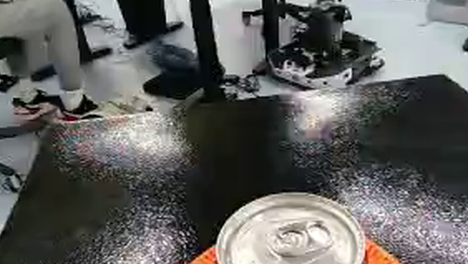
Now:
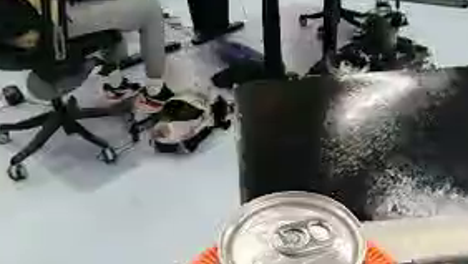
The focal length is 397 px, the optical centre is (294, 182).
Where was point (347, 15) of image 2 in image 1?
[292, 10]
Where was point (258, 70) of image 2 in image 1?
[192, 74]
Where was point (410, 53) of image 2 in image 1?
[357, 50]
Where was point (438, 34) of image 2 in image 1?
[386, 27]
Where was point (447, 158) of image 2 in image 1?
hidden
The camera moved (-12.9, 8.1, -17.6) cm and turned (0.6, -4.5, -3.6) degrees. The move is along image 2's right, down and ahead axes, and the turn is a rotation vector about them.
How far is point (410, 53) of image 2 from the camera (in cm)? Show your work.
Match in image 1: (357, 50)
Lens distortion: small
With the camera's turn undone = (357, 50) rotated by (-0.6, 4.5, 3.6) degrees = (397, 58)
Parallax in x = 397 - 410 = -13 px
Pixels from centre = 397 - 294 = 103 px
Depth = (focal length * move right - pixels from centre * move ahead) / parallax = (397 * (-12.9) - 103 * (-17.6)) / (-13) = (-5121.3 - (-1812.8)) / (-13) = -3308.5 / (-13) = 254.5 cm
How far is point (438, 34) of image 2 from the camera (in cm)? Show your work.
Match in image 1: (386, 27)
Lens distortion: small
With the camera's turn undone = (386, 27) rotated by (-0.6, 4.5, 3.6) degrees = (429, 36)
Parallax in x = 429 - 438 = -9 px, too small to triangulate
Depth by eye ~ 327.0 cm
